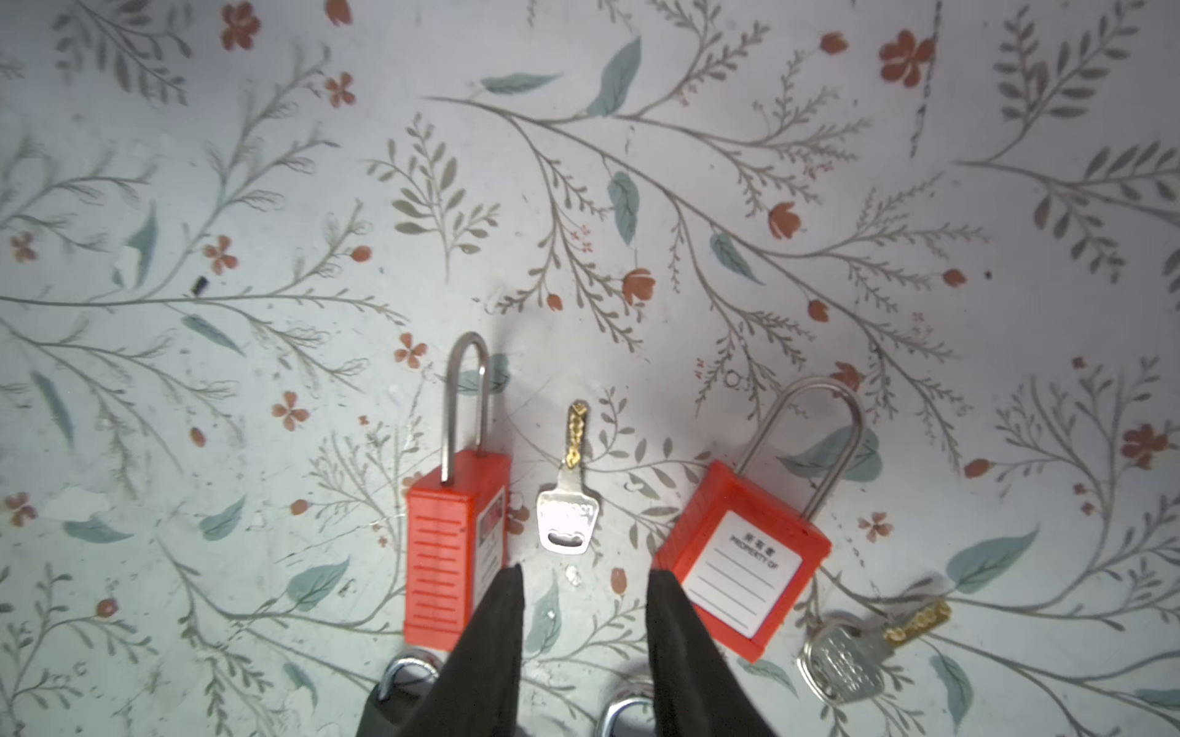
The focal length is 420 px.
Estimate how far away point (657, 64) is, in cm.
14.2
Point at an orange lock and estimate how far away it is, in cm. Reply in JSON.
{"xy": [456, 541], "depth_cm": 12.2}
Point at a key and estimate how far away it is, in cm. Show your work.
Pixel: (567, 508)
Edges: (568, 413), (568, 554)
Apparent size = 554 - 413 = 141 px
Actual size ≈ 5.0 cm
Depth = focal length · actual size / apparent size = 420 · 5.0 / 141 = 14.9 cm
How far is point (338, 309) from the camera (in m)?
0.158
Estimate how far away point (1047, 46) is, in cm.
13.2
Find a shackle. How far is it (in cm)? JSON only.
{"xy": [813, 382], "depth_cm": 13.6}
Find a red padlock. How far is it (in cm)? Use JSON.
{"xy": [743, 551], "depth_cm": 13.0}
